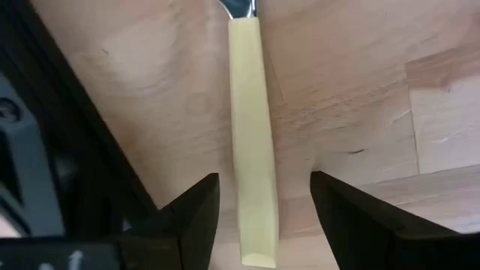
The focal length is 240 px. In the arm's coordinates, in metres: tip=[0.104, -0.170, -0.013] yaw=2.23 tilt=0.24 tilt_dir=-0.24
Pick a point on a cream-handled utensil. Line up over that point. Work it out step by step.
Cream-handled utensil: pixel (251, 135)
Going straight down, the gripper lands at: (264, 179)
Error right in the image ~ -0.006 m
Error up in the image ~ 0.023 m
Image right, in the arm's axes = (cos(yaw), sin(yaw)) = (cos(2.23), sin(2.23)) = (-0.612, 0.790)
Image up, in the arm's axes = (-sin(yaw), cos(yaw)) = (-0.790, -0.612)
Move = error right * image right + error up * image up = -0.006 * (-0.612, 0.790) + 0.023 * (-0.790, -0.612) = (-0.014, -0.019) m
Target = tip + move = (0.104, -0.170) + (-0.014, -0.019) = (0.090, -0.189) m
Length of the move = sqrt((-0.014)**2 + (-0.019)**2) = 0.024 m
Lined up to begin with (within 0.02 m)? 0.024 >= 0.02, so no
